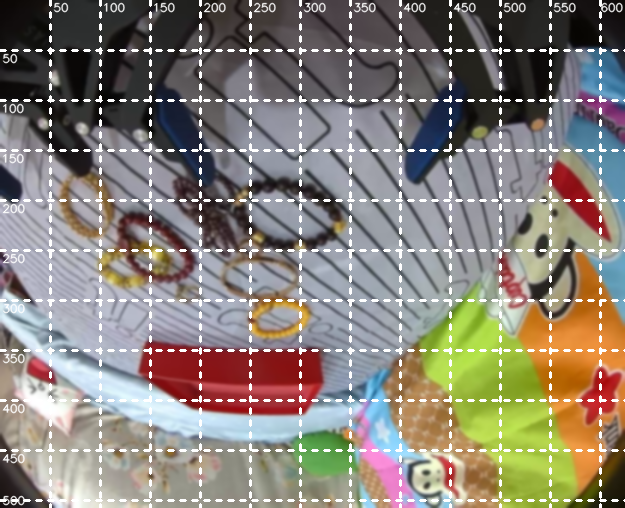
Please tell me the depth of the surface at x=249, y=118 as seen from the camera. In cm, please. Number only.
10.9
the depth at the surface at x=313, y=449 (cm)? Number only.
81.0
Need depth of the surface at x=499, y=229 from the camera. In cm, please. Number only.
17.9
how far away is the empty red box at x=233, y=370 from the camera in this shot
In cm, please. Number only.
25.3
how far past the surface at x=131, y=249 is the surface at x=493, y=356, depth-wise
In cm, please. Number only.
8.7
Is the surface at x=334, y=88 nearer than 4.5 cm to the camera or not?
No
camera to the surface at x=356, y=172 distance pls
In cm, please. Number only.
13.8
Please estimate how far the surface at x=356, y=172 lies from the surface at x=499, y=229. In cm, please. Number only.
16.1
